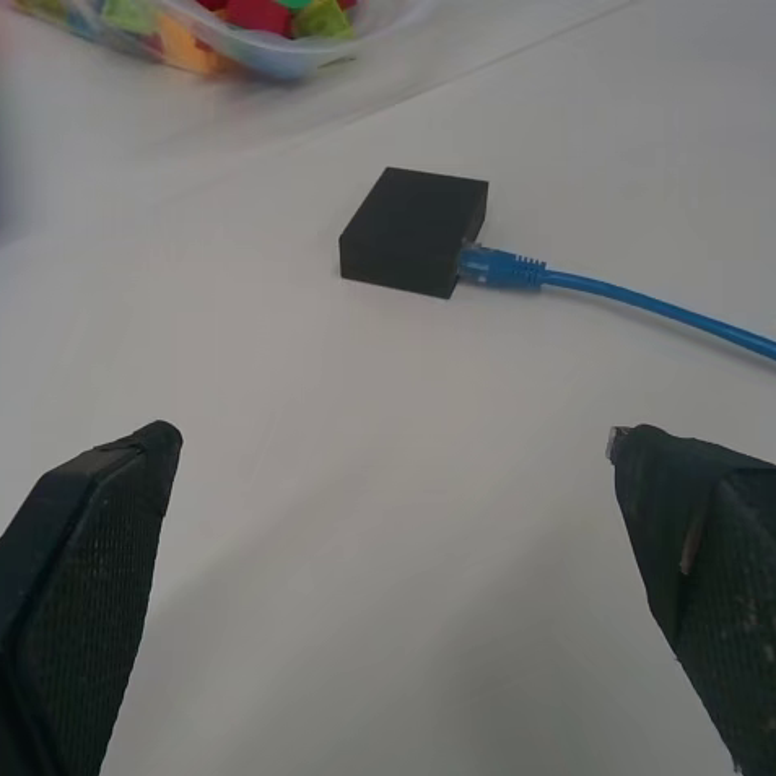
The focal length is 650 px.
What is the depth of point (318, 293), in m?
0.242
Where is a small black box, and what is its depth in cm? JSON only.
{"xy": [402, 243], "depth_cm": 23.1}
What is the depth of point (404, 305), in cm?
23.4
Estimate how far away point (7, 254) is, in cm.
27.7
